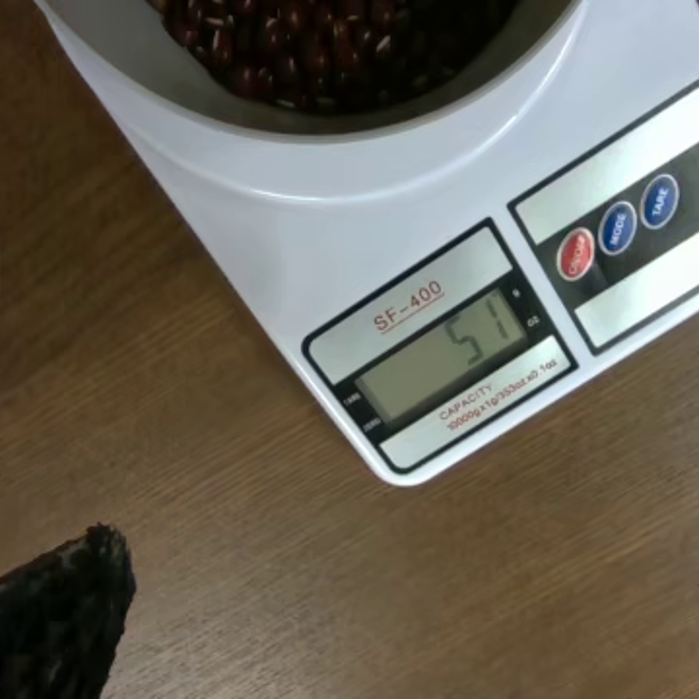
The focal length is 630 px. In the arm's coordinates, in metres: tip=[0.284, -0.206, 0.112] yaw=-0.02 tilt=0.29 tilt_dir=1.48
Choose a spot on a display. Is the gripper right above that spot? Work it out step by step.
Display: pixel (478, 332)
Going straight down, the gripper lands at: (428, 402)
Offset right in the image ≈ 0.016 m
Offset up in the image ≈ 0.022 m
Image right, in the arm's axes = (cos(yaw), sin(yaw)) = (cos(-0.02), sin(-0.02)) = (1.000, -0.020)
Image up, in the arm's axes = (-sin(yaw), cos(yaw)) = (0.020, 1.000)
Move = offset right × image right + offset up × image up = 0.016 × (1.000, -0.020) + 0.022 × (0.020, 1.000) = (0.016, 0.022) m
New position = tip + move = (0.284, -0.206) + (0.016, 0.022) = (0.300, -0.184) m
Distance to move = √(0.016² + 0.022²) = 0.027 m
Lined up (within 0.02 m)? 0.027 ≥ 0.02, so no
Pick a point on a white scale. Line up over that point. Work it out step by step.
White scale: pixel (465, 249)
Going straight down, the gripper lands at: (428, 402)
Offset right in the image ≈ 0.011 m
Offset up in the image ≈ 0.047 m
Image right, in the arm's axes = (cos(yaw), sin(yaw)) = (cos(-0.02), sin(-0.02)) = (1.000, -0.020)
Image up, in the arm's axes = (-sin(yaw), cos(yaw)) = (0.020, 1.000)
Move = offset right × image right + offset up × image up = 0.011 × (1.000, -0.020) + 0.047 × (0.020, 1.000) = (0.012, 0.047) m
New position = tip + move = (0.284, -0.206) + (0.012, 0.047) = (0.296, -0.159) m
Distance to move = √(0.012² + 0.047²) = 0.049 m
Lined up already (within 0.02 m)? 0.049 ≥ 0.02, so no
